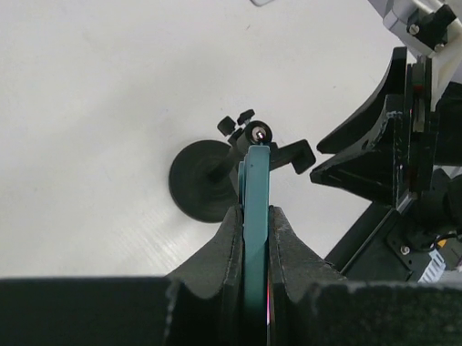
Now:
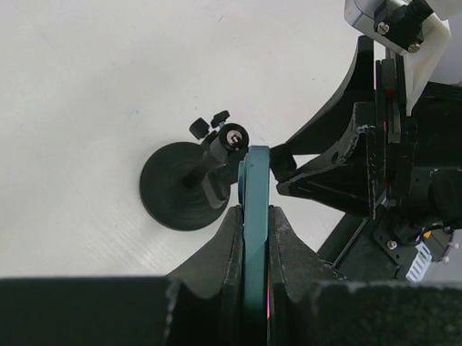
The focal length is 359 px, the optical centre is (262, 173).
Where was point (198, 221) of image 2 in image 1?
[221, 214]
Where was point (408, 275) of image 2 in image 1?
[420, 281]
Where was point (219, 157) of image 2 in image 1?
[244, 151]
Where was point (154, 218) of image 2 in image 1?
[181, 209]
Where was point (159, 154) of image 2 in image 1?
[187, 150]
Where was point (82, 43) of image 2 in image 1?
[121, 45]
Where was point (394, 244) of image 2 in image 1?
[407, 250]
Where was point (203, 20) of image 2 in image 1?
[233, 28]
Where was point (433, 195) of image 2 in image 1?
[448, 202]
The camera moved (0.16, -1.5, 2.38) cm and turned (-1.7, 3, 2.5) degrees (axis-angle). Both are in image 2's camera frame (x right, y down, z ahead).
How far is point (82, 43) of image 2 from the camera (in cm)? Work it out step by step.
In image 1: (121, 45)
Lens distortion: small
Without the rotation = (121, 45) rotated by (1.7, -3, -2.5) degrees = (91, 37)
Parallax in x = 91 − 82 = 9 px, too small to triangulate
Estimated depth ≈ 44.2 cm
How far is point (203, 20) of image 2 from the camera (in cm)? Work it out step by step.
In image 1: (233, 28)
Lens distortion: small
Without the rotation = (233, 28) rotated by (1.7, -3, -2.5) degrees = (207, 16)
Parallax in x = 207 − 203 = 4 px, too small to triangulate
Estimated depth ≈ 52.8 cm
